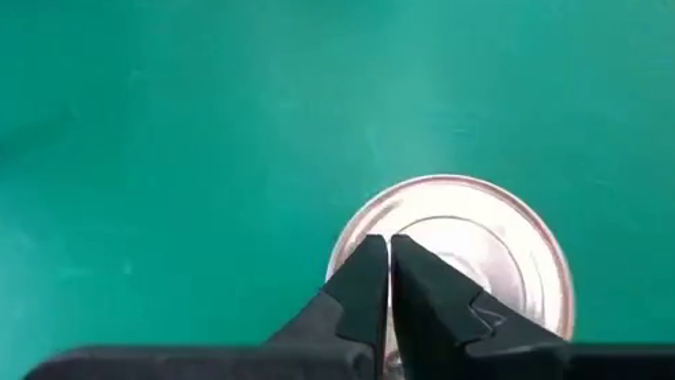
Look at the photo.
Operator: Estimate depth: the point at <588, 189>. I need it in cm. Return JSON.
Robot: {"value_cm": 20}
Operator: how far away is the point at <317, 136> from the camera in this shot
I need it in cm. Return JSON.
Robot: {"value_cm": 21}
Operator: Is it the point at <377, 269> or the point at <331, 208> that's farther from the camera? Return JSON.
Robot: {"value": "point at <331, 208>"}
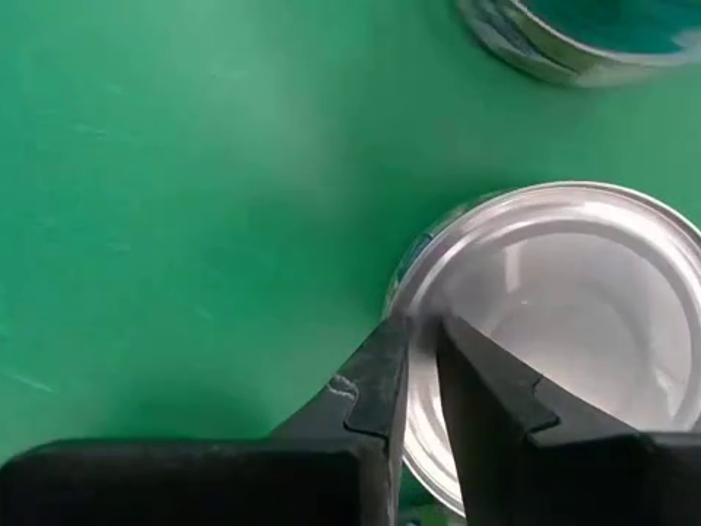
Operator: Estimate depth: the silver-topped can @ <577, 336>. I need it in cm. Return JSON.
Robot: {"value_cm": 13}
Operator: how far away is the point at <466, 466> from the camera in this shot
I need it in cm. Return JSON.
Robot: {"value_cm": 8}
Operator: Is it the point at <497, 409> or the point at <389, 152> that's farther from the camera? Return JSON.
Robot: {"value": "point at <389, 152>"}
